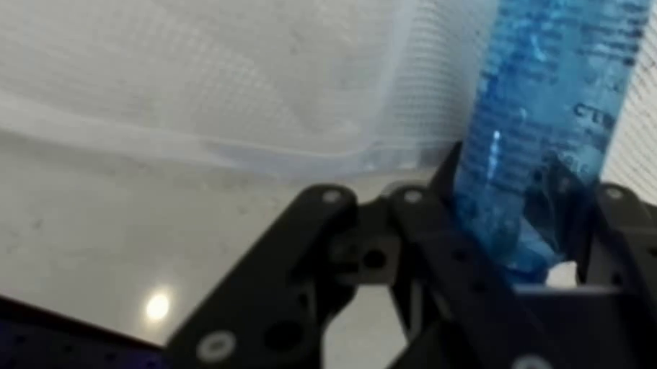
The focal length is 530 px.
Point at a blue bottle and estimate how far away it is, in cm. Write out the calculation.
Location: (566, 44)
Endpoints: (486, 49), (626, 90)
Size in the image = √((626 − 486)² + (90 − 49)²) = 146 px
True size ≈ 3.3 cm
Distance from the camera = focal length × true size ÷ size in the image = 530 × 3.3 ÷ 146 = 12.0 cm
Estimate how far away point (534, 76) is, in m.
0.119
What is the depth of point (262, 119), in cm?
15.0
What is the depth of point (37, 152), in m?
0.146
